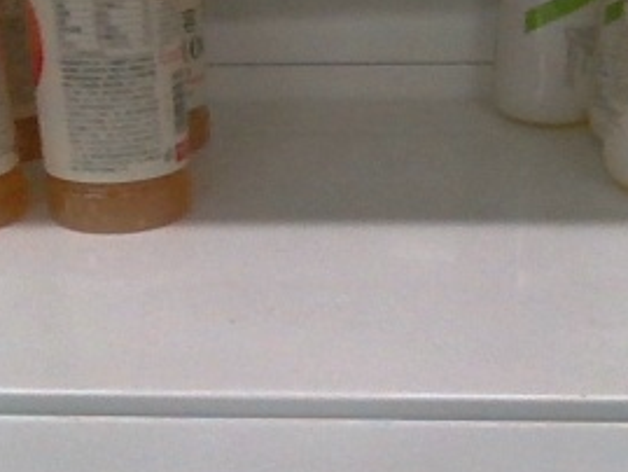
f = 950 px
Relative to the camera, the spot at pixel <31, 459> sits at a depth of 28.4 centimetres.
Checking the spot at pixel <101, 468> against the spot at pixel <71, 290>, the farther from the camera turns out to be the spot at pixel <71, 290>.
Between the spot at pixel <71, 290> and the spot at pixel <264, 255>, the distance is 7.8 centimetres.
